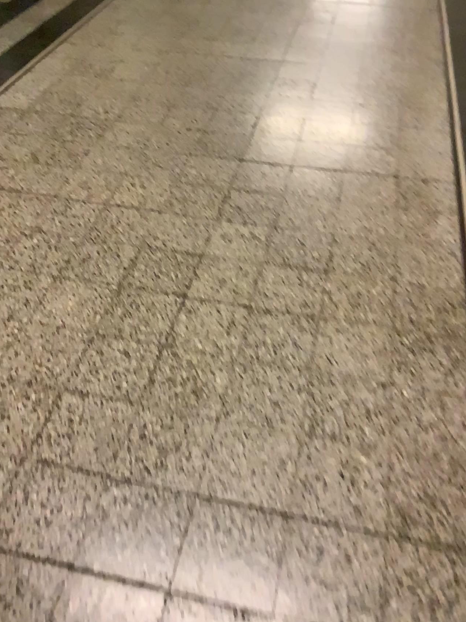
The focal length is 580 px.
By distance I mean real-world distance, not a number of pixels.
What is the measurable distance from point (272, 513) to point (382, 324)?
2.16 feet

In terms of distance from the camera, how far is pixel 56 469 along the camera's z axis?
130cm

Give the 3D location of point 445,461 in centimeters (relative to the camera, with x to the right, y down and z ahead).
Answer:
(48, 34, 133)

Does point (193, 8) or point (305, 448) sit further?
point (193, 8)

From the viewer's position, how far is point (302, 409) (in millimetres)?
1428

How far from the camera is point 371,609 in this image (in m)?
1.10

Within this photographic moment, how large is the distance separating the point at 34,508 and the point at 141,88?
216 centimetres

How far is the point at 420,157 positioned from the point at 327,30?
148 centimetres

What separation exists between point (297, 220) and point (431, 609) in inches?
49.9

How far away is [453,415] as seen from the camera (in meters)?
1.42

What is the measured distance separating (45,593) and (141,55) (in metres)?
2.76

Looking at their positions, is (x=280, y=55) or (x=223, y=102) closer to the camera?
(x=223, y=102)

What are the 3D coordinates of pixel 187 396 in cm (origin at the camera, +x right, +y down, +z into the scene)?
(-11, 21, 145)

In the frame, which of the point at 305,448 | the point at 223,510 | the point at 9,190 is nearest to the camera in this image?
the point at 223,510

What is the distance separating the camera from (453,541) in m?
1.20

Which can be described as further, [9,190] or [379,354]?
[9,190]

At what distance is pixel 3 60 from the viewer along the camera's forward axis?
9.95 feet

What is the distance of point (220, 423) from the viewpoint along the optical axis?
4.58 ft

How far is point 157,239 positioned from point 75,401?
2.24ft

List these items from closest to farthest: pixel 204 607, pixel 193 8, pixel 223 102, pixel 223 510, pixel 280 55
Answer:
pixel 204 607 → pixel 223 510 → pixel 223 102 → pixel 280 55 → pixel 193 8

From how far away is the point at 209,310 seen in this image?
1.68m

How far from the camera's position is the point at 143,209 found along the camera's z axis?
205 cm

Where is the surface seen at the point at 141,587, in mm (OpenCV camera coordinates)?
(-177, 532, 1120)
